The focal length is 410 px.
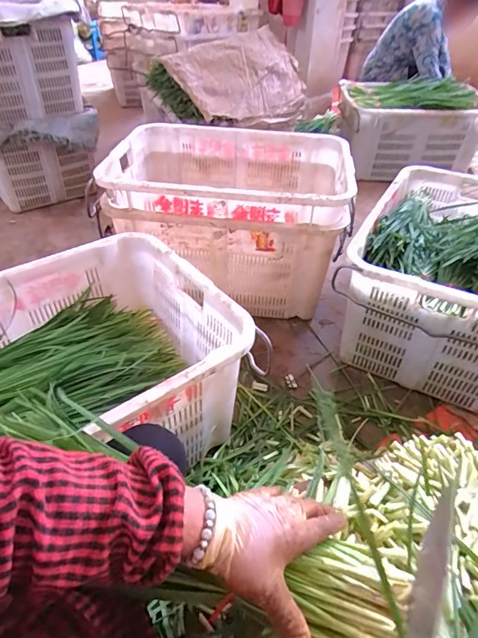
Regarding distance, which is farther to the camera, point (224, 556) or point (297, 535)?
point (297, 535)

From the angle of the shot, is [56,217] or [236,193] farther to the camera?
[56,217]

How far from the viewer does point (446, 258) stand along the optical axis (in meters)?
1.03

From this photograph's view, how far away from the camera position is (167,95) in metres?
1.80

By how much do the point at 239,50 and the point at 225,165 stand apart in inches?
32.95

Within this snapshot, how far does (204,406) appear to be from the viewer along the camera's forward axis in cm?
76.7

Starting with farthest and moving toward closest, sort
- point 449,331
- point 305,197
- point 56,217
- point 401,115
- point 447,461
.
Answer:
point 401,115, point 56,217, point 305,197, point 449,331, point 447,461

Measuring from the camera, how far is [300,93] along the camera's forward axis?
72.75 inches

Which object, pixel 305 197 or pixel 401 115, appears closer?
pixel 305 197

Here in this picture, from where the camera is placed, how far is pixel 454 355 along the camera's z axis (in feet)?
3.12

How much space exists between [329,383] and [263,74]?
4.745 feet

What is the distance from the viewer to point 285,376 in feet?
3.66

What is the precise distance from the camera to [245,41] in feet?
7.08

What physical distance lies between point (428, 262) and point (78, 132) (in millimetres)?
1354

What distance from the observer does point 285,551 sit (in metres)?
0.35

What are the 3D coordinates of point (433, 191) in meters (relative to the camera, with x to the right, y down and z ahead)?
(0.661, -0.435, 1.389)

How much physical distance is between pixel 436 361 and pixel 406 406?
0.15 meters

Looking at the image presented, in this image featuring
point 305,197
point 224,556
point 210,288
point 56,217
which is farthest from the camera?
point 56,217

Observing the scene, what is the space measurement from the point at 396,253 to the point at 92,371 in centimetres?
77.7

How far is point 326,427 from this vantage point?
0.98m

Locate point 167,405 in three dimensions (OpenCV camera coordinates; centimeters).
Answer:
(-11.8, 14.4, 67.8)

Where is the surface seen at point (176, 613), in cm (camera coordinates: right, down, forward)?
(-9.9, 46.7, 64.7)

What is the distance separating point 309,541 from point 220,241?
0.85m
